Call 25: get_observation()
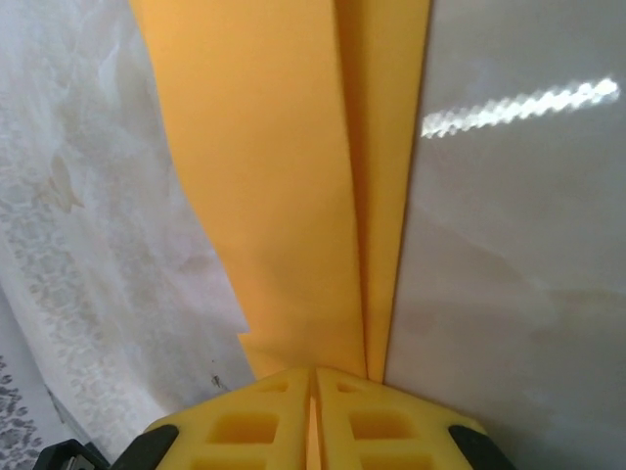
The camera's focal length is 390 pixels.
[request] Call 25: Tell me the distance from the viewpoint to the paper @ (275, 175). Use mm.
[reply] 74 mm
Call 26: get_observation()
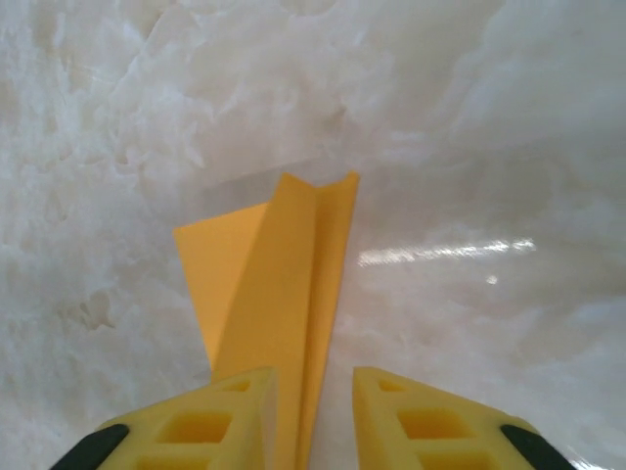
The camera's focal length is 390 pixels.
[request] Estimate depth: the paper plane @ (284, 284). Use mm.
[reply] 170 mm
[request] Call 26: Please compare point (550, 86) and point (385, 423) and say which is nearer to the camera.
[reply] point (385, 423)
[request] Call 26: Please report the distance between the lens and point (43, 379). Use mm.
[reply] 317 mm
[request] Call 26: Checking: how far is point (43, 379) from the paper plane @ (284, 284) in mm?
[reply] 276 mm
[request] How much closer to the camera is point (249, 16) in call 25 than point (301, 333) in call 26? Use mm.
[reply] 107 mm
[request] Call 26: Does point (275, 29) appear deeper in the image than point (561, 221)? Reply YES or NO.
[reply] YES
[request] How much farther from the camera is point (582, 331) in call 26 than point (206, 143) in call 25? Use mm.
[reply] 38 mm
